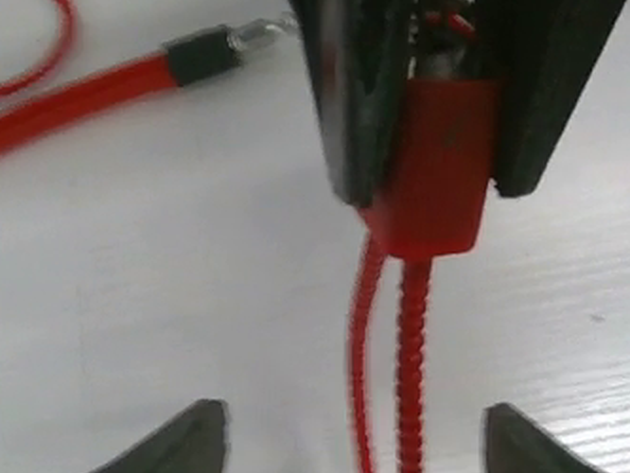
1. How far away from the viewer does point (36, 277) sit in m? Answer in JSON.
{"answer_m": 0.269}
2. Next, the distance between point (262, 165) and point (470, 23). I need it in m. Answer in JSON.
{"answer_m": 0.170}
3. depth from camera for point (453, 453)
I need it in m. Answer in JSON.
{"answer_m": 0.222}
